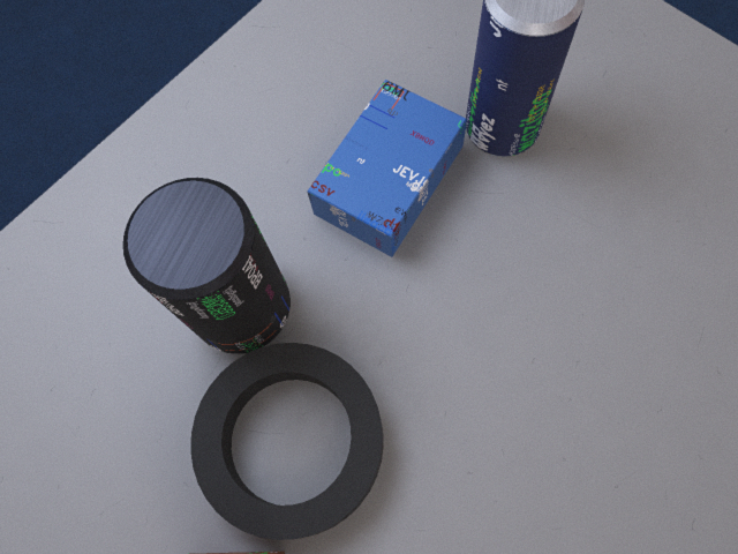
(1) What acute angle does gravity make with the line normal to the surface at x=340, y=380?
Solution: Roughly 0 deg
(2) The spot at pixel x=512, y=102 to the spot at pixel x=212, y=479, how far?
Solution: Roughly 284 millimeters
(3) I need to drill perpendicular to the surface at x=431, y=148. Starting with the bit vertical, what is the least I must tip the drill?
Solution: Roughly 0 deg
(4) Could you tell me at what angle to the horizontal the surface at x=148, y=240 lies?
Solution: Roughly 0 deg
